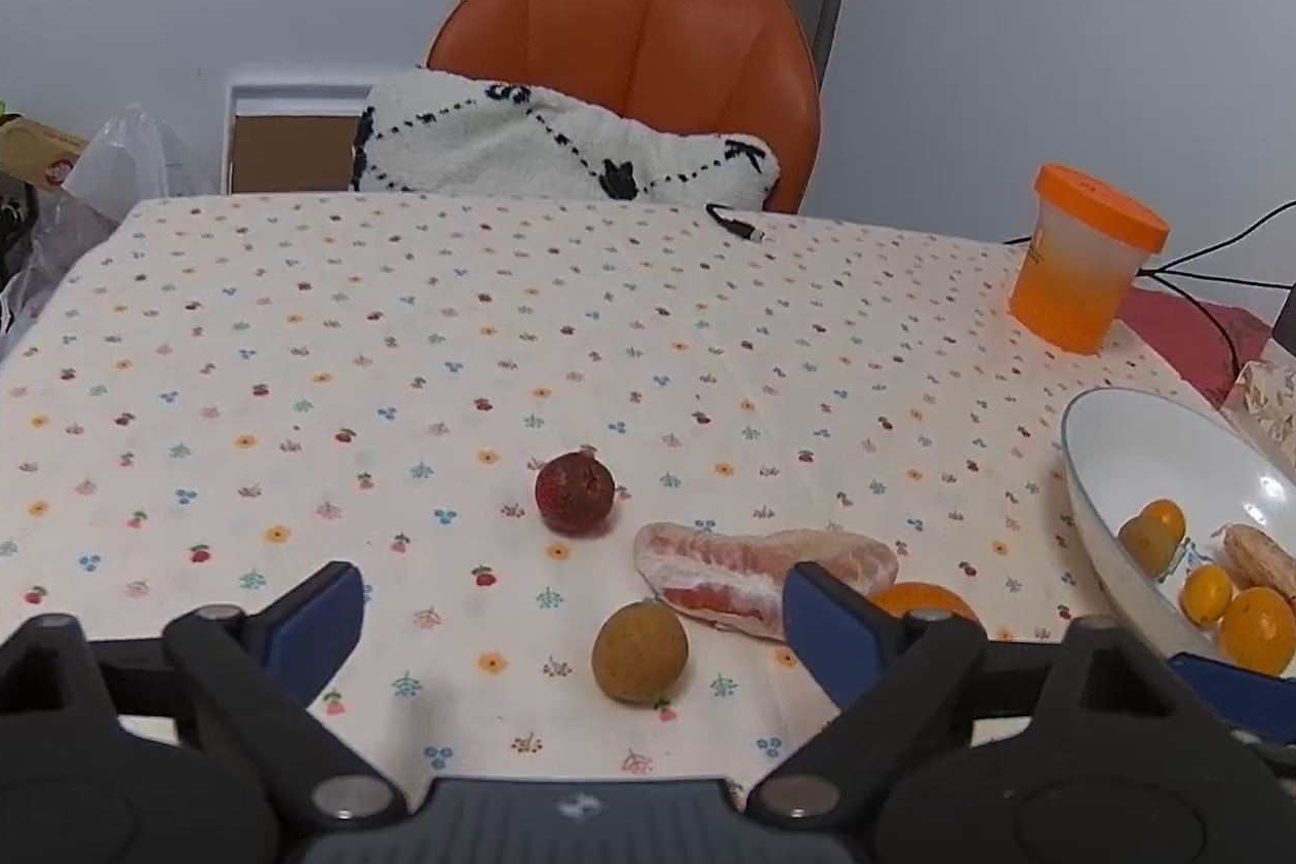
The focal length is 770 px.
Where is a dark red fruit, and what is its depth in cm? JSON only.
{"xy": [576, 486], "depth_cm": 23.7}
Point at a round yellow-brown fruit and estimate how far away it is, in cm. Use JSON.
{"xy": [638, 658], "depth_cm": 18.8}
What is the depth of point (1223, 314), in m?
0.623
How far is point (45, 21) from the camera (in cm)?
119.6
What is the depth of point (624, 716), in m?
0.191
